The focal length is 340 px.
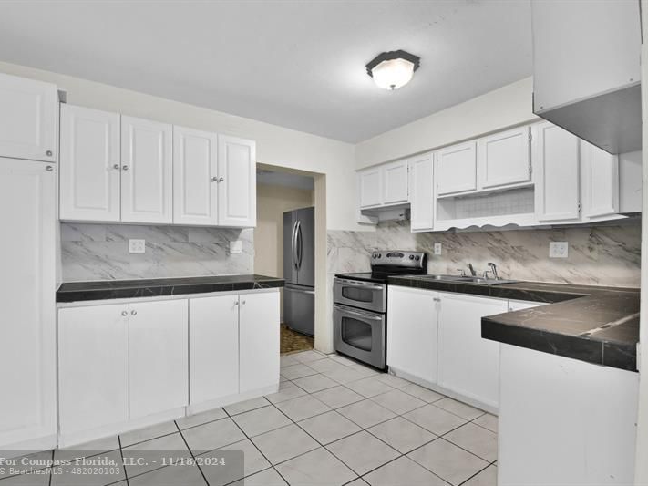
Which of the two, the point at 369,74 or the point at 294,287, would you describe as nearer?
the point at 369,74

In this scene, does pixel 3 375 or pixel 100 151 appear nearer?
pixel 3 375

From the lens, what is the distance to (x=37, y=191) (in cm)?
197

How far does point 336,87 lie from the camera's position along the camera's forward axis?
109 inches

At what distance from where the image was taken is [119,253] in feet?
8.96

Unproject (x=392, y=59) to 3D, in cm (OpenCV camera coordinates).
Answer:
(45, -123, 229)

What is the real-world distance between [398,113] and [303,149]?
1.10 meters

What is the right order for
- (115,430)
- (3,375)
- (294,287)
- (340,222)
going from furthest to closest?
(294,287)
(340,222)
(115,430)
(3,375)

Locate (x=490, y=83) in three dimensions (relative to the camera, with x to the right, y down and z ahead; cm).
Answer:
(131, -126, 272)

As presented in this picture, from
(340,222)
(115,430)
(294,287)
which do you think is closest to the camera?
(115,430)

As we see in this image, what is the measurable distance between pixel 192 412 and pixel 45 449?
2.80 feet

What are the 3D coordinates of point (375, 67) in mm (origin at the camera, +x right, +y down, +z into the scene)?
(351, -1230, 2387)

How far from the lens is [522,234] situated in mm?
3001

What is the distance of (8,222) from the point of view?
6.17 ft

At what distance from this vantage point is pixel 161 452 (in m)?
1.98

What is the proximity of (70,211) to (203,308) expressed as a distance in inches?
43.7

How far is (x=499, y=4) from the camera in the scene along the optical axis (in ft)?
6.05

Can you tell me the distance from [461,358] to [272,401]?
5.04 ft

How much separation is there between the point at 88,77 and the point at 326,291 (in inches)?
117

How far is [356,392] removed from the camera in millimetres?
2894

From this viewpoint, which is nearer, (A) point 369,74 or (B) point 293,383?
(A) point 369,74

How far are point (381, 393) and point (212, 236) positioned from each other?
206 cm

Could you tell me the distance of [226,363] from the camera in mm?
2594
